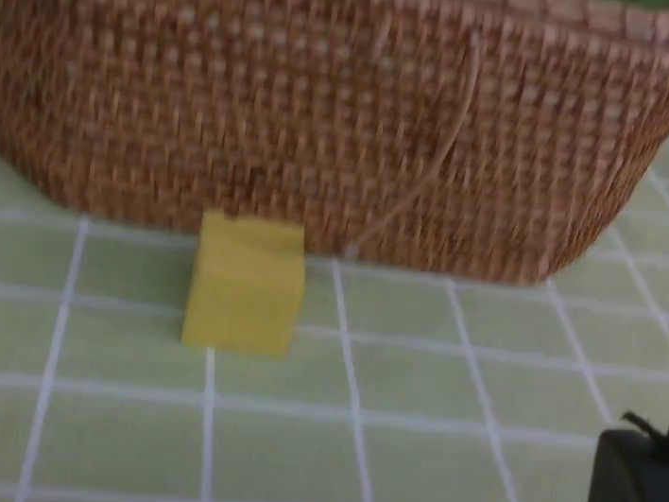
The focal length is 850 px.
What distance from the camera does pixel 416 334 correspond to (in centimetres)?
32.0

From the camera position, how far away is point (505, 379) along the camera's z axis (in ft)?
1.034

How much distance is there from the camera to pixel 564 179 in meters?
0.308

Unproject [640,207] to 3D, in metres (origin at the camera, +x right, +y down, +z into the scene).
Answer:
(0.162, -0.023, 0.458)

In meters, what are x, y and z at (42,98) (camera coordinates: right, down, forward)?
(-0.099, -0.052, 0.291)

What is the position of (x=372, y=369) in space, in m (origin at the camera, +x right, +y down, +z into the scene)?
(0.013, 0.041, 0.298)

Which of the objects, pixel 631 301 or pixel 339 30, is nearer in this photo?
pixel 339 30

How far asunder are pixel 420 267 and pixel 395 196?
1.59 inches

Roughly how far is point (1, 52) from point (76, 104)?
4.5cm

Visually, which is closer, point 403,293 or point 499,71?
point 499,71

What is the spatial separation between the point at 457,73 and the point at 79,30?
0.389 feet

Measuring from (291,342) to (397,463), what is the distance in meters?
0.057

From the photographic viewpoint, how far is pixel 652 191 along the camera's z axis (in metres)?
0.477

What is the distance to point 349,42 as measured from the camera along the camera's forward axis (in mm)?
269

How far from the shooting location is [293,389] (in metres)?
0.279

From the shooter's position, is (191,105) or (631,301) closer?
(191,105)

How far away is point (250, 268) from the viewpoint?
0.874 ft

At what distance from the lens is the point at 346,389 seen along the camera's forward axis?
0.286 meters

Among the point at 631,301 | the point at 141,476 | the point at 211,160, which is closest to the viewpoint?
the point at 141,476

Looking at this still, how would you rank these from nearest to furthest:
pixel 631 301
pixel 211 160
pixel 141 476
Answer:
pixel 141 476 < pixel 211 160 < pixel 631 301

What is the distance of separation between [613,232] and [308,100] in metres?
0.214

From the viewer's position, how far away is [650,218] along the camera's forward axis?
0.452 m

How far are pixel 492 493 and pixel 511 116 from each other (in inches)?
4.84
